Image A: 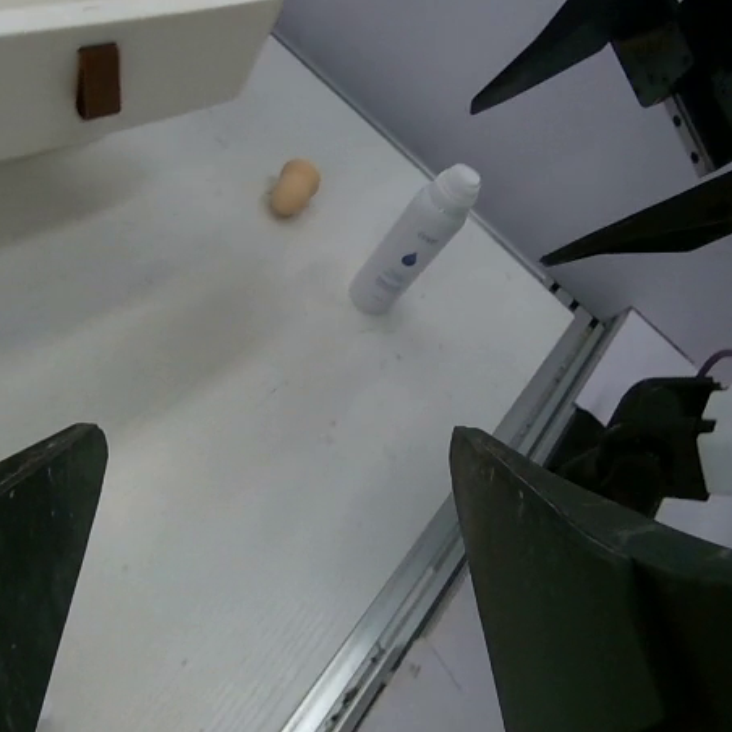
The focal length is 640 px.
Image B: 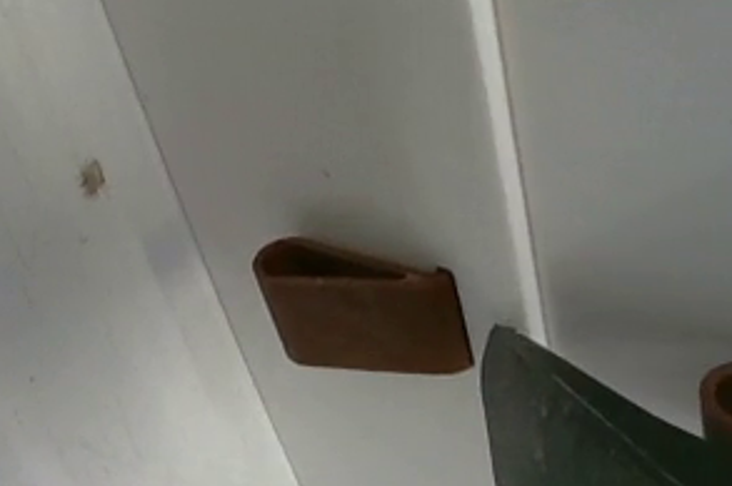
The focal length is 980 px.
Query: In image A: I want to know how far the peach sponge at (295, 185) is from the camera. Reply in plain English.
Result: By my estimate, the peach sponge at (295, 185) is 565 mm from the camera.
